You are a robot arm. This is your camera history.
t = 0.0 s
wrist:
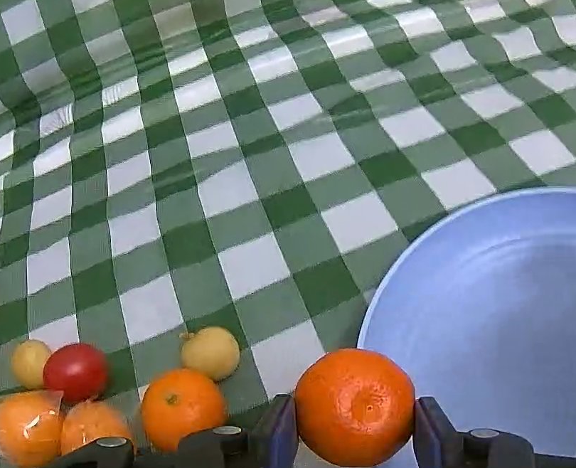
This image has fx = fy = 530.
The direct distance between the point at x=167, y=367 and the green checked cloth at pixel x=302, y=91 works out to 21.9 cm.
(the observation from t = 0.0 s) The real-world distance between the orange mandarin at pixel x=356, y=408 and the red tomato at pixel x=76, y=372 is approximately 16.2 cm.
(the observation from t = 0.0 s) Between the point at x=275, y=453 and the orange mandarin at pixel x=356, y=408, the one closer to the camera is the point at x=275, y=453.
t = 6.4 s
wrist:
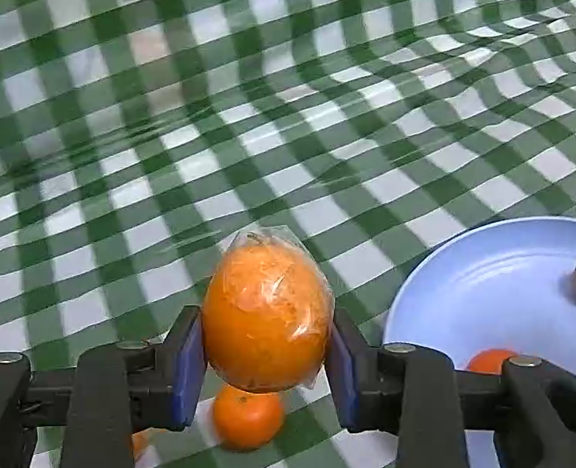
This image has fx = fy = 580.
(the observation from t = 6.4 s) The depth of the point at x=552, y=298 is 33.3 cm.
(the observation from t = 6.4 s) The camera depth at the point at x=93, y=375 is 9.0 cm.
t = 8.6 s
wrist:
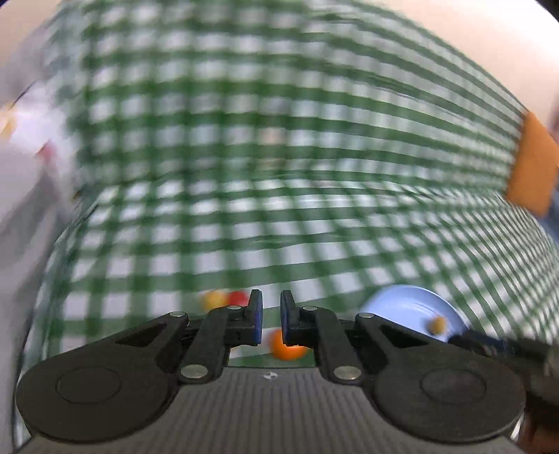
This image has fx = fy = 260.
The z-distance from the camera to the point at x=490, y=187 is 73.0 cm.
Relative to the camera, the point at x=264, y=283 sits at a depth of 33.4 cm.
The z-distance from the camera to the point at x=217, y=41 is 33.9 cm.
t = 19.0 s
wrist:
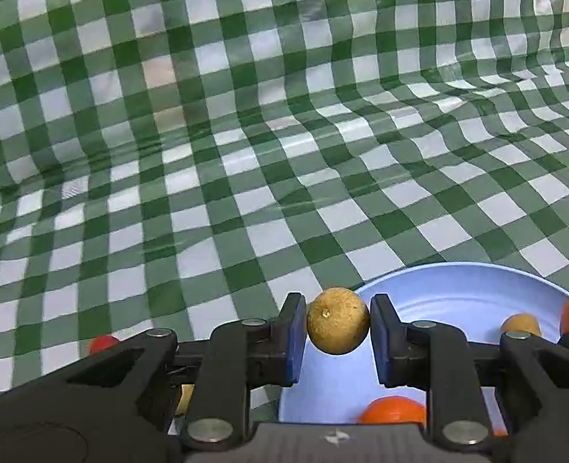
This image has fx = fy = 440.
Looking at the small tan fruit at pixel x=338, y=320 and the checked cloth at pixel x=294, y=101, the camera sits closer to the small tan fruit.
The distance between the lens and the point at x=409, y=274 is 26.9 cm.
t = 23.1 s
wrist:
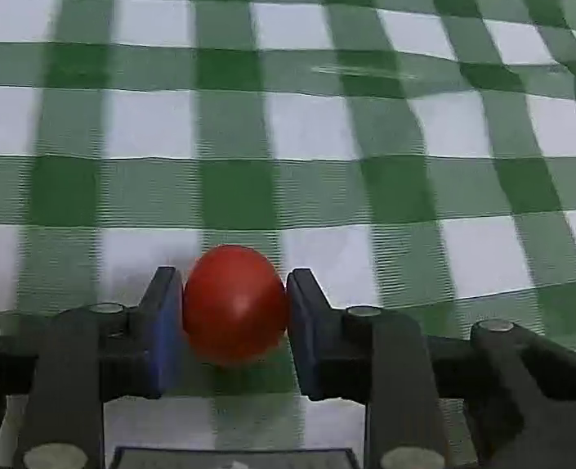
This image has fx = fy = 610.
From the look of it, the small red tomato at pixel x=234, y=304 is 14.2 cm from the camera.
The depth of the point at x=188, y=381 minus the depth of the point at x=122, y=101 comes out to -4.1 cm.
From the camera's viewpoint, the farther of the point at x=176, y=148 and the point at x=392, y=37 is the point at x=392, y=37.
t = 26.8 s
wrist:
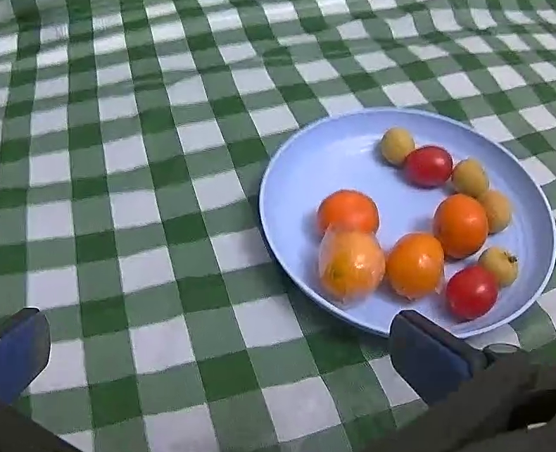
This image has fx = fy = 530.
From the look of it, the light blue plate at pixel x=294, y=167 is 36.6 cm from the camera.
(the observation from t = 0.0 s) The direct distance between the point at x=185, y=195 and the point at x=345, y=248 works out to 11.1 cm.
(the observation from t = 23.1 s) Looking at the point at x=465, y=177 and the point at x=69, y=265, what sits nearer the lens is the point at x=69, y=265.
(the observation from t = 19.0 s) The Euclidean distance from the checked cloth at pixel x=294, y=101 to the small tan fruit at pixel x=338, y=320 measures 41.2 cm.
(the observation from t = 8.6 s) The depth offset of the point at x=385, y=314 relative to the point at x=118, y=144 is -5.4 cm.
